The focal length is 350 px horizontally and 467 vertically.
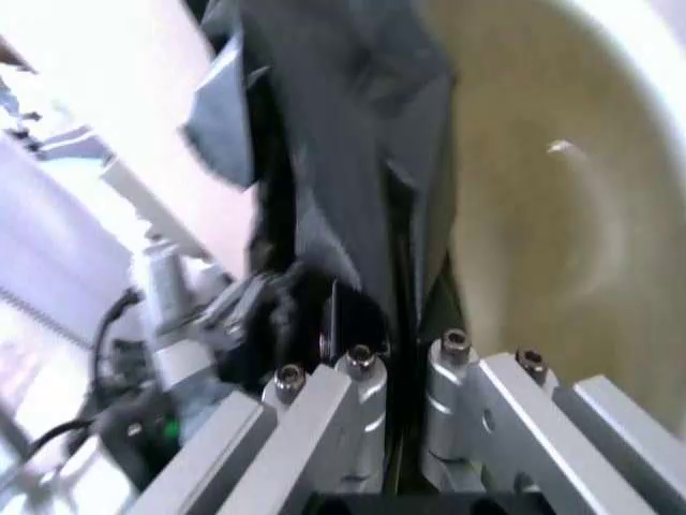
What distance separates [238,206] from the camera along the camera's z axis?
0.69m

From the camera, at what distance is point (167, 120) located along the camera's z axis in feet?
1.92

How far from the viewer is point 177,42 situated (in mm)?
480

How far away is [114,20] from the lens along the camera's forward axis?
0.48 m

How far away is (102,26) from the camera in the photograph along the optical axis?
1.619 feet

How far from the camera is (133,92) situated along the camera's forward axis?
0.56 meters

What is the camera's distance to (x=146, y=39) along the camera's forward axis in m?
0.49
